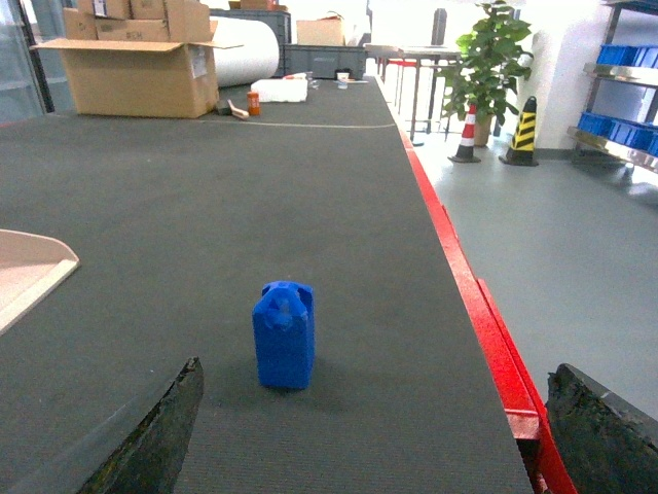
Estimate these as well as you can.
If horizontal pixel positions are counted from the image's left edge, is the red strip's value smaller or larger than the gripper's? Larger.
Panning a tight window horizontally from the red strip toward the blue block at pixel (284, 336): is that a pan to the left or right? Left.
